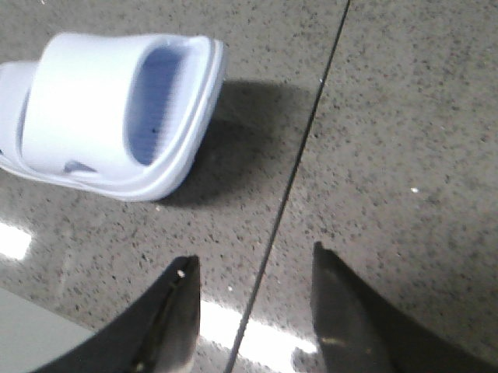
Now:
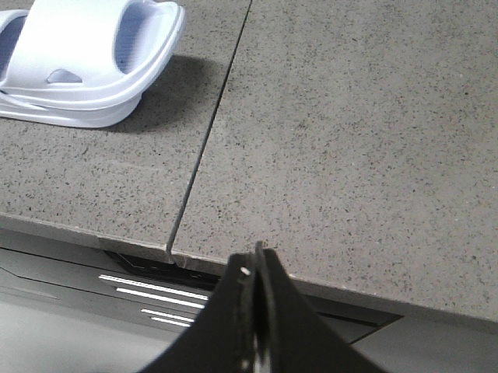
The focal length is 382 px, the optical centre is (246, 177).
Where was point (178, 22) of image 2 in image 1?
[212, 70]
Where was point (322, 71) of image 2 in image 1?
[479, 91]
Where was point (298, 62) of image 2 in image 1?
[434, 76]
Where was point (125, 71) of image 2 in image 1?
[148, 159]
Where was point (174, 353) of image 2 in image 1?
on the gripper
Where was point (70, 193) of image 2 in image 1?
[116, 291]
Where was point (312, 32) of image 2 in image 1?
[461, 13]
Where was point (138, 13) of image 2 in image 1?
[169, 55]
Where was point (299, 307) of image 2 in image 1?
on the gripper
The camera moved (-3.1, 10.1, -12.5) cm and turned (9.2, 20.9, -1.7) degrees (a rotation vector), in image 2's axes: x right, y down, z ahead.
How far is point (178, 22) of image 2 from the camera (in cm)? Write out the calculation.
Same point in image 1: (212, 70)
Lens distortion: small
Without the rotation = (212, 70) rotated by (-9.2, -20.9, 1.7) degrees = (66, 124)
Disparity in x = 66 − 178 = -112 px
Pixels from centre = 66 − 246 = -180 px
Depth = (focal length × move right − pixels from centre × move ahead) ÷ disparity = (382 × (-3.1) − (-180) × (-12.5)) ÷ (-112) = (-1184.2 − 2250) ÷ (-112) = -3434.2 ÷ (-112) = 30.7 cm
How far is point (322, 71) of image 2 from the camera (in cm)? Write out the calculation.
Same point in image 1: (479, 91)
Lens distortion: small
Without the rotation = (479, 91) rotated by (-9.2, -20.9, 1.7) degrees = (315, 165)
Disparity in y = 165 − 71 = 94 px
Pixels from centre = 165 − 177 = -12 px
Depth = (focal length × move down − pixels from centre × move ahead) ÷ disparity = (382 × 10.1 − (-12) × (-12.5)) ÷ 94 = (3858.2 − 150) ÷ 94 = 3708.2 ÷ 94 = 39.4 cm
